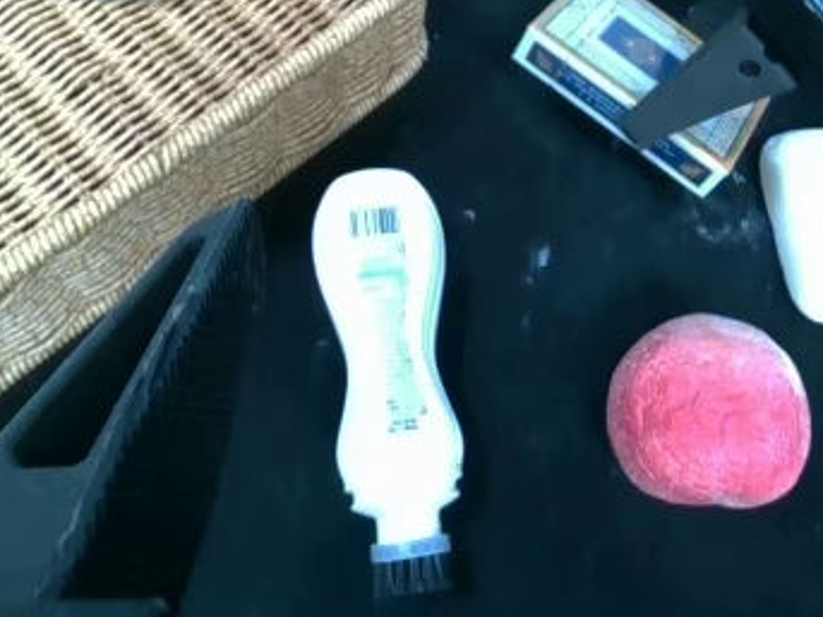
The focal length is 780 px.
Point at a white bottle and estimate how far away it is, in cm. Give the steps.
Position in the image: (375, 219)
Edges: (370, 170), (418, 592)
Size in pixels = √((418 - 370)² + (592 - 170)²) = 425 px
Actual size ≈ 14.7 cm
Distance = focal length · actual size / size in pixels = 780 · 14.7 / 425 = 27.0 cm
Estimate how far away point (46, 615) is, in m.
0.060
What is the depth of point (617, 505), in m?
0.291
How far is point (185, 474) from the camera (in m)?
0.090
